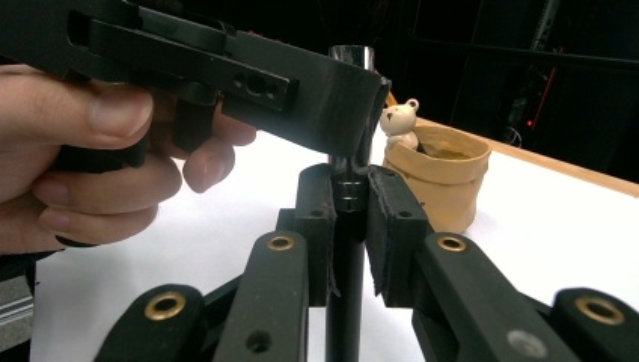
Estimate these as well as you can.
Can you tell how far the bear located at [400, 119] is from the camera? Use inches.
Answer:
about 10 in
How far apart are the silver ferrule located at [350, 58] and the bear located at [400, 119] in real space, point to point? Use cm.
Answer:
about 18 cm
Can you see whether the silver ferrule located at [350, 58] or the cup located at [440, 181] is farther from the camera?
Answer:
the cup
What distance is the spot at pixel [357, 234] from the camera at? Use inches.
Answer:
about 4 in
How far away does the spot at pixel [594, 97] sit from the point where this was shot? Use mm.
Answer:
about 1404 mm
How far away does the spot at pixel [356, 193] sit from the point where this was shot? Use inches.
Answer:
about 3 in
